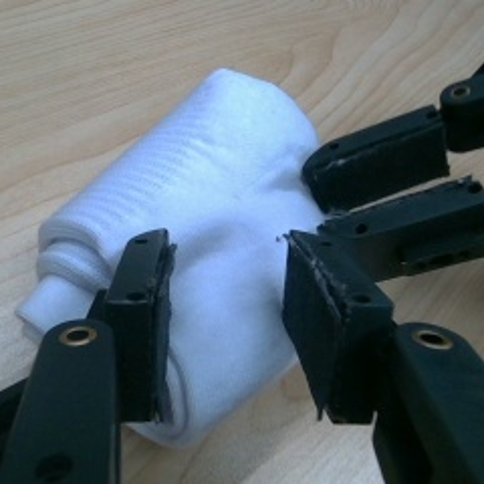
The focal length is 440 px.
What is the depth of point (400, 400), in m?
0.065
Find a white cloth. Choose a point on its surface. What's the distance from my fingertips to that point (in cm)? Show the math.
Where the fingertips would meet: at (223, 271), depth ≈ 11.4 cm
White cloth: at (204, 182), depth ≈ 11.9 cm
Ahead = object depth - fingertip depth = 11.9 - 11.4 = 0.5 cm
Right of the fingertips ≈ -0.5 cm
Down from the fingertips ≈ -2.4 cm
Distance = sqrt(ahead^2 + right^2 + down^2) = sqrt(0.5^2 + (-0.5)^2 + (-2.4)^2) = 2.5 cm
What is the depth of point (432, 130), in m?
0.123
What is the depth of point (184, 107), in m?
0.136
